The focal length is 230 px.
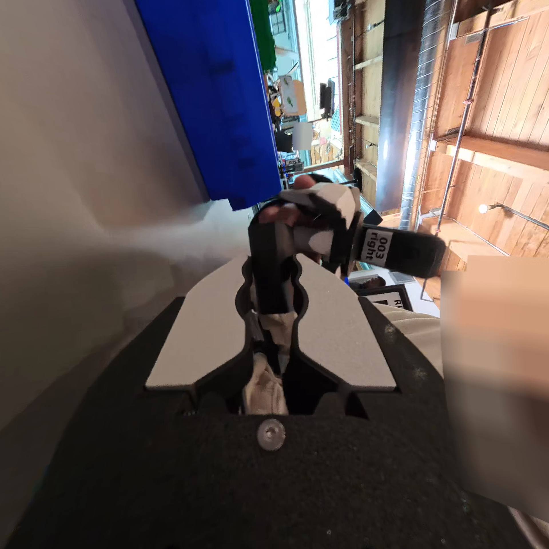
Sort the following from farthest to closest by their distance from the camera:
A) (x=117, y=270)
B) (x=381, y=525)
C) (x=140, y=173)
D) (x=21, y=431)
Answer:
(x=140, y=173) → (x=117, y=270) → (x=21, y=431) → (x=381, y=525)

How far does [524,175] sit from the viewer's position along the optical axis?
2.313 meters

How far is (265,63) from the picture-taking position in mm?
1274

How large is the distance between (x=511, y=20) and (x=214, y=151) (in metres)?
3.665

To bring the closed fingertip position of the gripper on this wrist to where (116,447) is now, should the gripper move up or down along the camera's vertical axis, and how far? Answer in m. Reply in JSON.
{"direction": "down", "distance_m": 0.047}

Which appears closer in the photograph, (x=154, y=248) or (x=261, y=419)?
(x=261, y=419)

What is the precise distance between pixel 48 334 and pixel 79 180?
82 mm

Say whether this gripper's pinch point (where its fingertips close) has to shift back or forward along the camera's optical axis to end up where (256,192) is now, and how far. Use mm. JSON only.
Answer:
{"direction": "forward", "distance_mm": 171}

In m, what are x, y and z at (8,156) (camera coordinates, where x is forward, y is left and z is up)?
(0.094, 0.109, 0.048)

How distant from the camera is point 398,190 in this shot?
432.1cm

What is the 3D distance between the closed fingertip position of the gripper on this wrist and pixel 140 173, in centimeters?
13.0

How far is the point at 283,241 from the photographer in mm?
128

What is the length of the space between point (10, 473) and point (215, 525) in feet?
0.310

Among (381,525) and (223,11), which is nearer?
(381,525)

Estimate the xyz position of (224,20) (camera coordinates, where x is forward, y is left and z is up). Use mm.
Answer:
(218, 48, 240)

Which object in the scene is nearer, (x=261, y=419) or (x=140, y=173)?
(x=261, y=419)

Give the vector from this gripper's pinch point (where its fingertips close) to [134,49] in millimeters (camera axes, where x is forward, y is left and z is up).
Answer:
(60, 122, 188)

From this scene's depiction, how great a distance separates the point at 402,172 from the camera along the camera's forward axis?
4.128 m

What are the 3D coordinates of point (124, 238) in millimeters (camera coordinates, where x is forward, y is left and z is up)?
(151, 98, 24)

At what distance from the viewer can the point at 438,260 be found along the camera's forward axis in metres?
0.221

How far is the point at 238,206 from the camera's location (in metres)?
0.329

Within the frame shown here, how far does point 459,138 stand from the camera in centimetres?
275.7

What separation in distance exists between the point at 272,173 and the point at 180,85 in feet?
0.442

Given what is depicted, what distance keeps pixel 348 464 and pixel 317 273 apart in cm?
7.4

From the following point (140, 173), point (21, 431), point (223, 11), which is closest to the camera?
point (21, 431)

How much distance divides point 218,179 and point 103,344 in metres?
0.249

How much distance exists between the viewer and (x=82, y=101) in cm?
13.7
